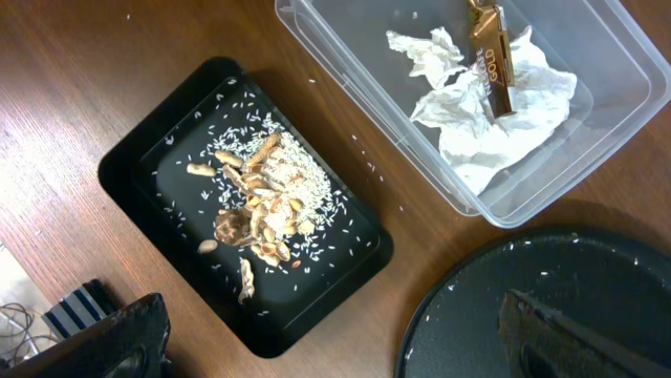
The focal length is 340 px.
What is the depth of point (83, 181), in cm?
38.1
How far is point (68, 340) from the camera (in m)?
0.07
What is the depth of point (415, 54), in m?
0.35
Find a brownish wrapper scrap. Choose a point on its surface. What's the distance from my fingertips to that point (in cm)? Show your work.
Where the fingertips would meet: at (333, 311), depth ~ 9.5 cm
Brownish wrapper scrap: at (490, 41), depth ~ 33.2 cm
Forward = object depth - fingertip depth = 33.2 - 9.5 = 23.7 cm
Right of the fingertips ~ 15.2 cm
Down from the fingertips ~ -18.0 cm
Straight-line distance = sqrt(forward**2 + right**2 + down**2) = sqrt(23.7**2 + 15.2**2 + (-18.0)**2) = 33.4 cm
